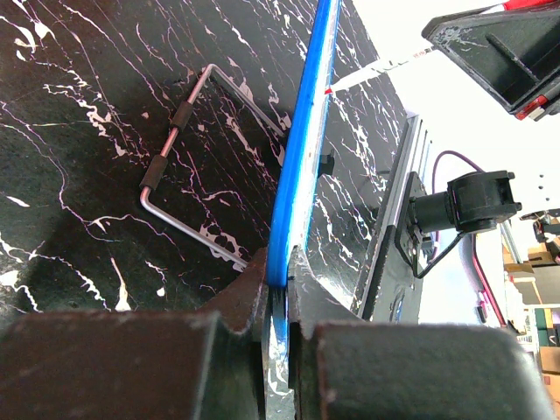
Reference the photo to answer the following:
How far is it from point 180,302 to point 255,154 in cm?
15.4

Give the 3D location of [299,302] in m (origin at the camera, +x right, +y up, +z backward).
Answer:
(0.005, -0.024, -0.092)

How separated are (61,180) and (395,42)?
694mm

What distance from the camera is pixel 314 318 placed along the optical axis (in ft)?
0.26

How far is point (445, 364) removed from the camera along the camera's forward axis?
1.23 inches

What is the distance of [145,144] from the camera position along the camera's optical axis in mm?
240

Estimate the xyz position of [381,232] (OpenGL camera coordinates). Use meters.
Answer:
(0.147, -0.028, -0.499)

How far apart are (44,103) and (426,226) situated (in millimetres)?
539

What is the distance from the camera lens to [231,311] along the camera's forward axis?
8.4 centimetres

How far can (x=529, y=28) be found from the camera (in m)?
0.22

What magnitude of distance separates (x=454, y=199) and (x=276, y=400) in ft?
1.32

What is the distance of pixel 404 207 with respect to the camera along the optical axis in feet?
1.82

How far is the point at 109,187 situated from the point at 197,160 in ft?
0.24

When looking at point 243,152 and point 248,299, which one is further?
point 243,152

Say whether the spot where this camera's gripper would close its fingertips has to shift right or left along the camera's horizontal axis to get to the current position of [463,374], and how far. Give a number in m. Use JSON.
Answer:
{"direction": "right", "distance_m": 0.018}

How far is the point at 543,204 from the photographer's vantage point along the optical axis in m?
0.46

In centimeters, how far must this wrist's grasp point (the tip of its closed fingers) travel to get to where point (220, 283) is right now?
12.7

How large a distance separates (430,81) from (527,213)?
39.0cm

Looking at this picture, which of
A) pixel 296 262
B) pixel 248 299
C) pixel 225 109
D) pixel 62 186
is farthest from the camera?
pixel 225 109

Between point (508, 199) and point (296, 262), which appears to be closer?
point (296, 262)

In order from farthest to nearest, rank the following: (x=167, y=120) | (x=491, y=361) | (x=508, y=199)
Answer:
(x=508, y=199) → (x=167, y=120) → (x=491, y=361)

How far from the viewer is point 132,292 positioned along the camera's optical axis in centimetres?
21.1

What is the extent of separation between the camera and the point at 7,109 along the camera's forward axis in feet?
0.60

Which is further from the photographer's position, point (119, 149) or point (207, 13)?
point (207, 13)

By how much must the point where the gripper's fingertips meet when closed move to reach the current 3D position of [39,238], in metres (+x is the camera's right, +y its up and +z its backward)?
(-0.127, 0.006, -0.031)

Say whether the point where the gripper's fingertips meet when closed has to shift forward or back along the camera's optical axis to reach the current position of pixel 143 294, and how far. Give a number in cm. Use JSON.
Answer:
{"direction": "forward", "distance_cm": 6.7}

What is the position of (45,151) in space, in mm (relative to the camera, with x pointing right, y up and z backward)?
(-134, 35, -191)
